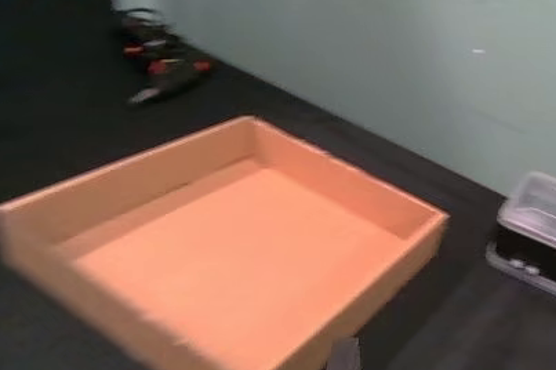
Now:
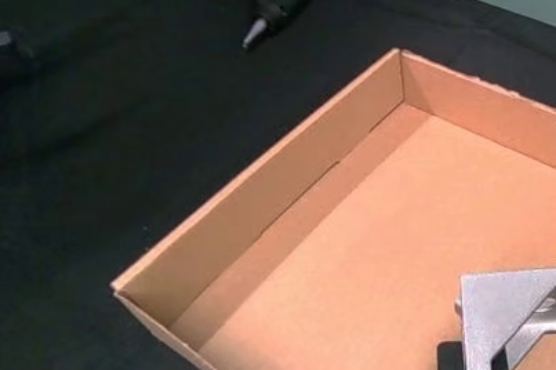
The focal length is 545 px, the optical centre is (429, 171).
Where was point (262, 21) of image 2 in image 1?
[152, 90]
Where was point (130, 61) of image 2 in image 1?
[34, 98]
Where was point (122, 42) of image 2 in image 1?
[29, 84]
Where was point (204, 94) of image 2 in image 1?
[93, 129]
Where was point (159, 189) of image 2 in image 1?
[41, 180]
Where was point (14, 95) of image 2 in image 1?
out of view
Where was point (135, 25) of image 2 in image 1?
[44, 76]
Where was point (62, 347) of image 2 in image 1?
out of view
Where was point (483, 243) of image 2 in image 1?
[281, 241]
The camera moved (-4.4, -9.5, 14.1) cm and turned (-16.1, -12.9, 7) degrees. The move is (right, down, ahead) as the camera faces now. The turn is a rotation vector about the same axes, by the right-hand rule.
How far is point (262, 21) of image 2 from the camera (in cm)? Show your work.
In image 1: (152, 90)
Lens distortion: small
Without the rotation = (152, 90) rotated by (16.1, 12.9, -7) degrees = (262, -35)
Shift in y = -35 − 21 = -56 px
Pixels from centre = -35 − 171 = -206 px
Depth = (focal length × move down − pixels from centre × move ahead) / shift = (545 × (-9.5) − (-206) × 14.1) / (-56) = (-5177.5 − (-2904.6)) / (-56) = -2272.9 / (-56) = 40.6 cm
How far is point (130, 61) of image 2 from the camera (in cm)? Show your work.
In image 1: (34, 98)
Lens distortion: too large to triangulate
Depth by eye ≈ 39.7 cm
